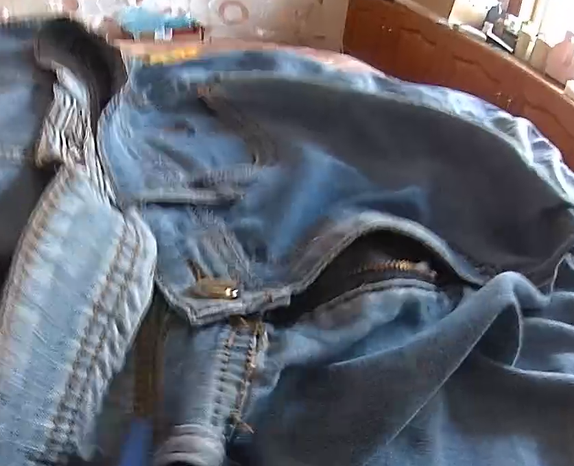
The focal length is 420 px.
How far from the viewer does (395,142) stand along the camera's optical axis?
0.842ft

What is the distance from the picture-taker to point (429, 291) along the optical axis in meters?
0.158

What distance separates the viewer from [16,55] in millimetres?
219

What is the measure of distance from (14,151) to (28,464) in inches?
5.12

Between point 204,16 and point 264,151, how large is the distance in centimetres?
187.2

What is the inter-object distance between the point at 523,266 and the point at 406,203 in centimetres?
7.8

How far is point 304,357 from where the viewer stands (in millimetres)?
127

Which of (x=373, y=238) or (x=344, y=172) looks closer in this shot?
(x=373, y=238)

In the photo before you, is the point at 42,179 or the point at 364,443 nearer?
the point at 364,443

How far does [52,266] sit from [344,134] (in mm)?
197

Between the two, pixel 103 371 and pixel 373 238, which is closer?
pixel 103 371

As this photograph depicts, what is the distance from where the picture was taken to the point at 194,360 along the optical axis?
12.1cm

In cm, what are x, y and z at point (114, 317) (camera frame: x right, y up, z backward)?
(-5.1, -2.4, -11.7)

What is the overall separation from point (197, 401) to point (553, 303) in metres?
0.183

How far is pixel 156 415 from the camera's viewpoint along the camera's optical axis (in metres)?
0.108

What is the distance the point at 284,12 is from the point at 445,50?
0.787m

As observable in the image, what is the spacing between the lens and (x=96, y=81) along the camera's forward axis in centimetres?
22.6

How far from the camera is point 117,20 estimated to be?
164.8cm

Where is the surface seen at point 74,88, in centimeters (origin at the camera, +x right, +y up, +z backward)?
(-10.8, 8.4, -20.2)

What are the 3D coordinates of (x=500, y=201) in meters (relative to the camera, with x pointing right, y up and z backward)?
(0.130, 0.025, -0.237)

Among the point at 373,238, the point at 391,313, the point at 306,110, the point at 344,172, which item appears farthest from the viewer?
the point at 306,110

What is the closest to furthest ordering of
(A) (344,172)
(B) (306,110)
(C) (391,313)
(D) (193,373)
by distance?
(D) (193,373) < (C) (391,313) < (A) (344,172) < (B) (306,110)

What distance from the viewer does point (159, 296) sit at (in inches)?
5.49
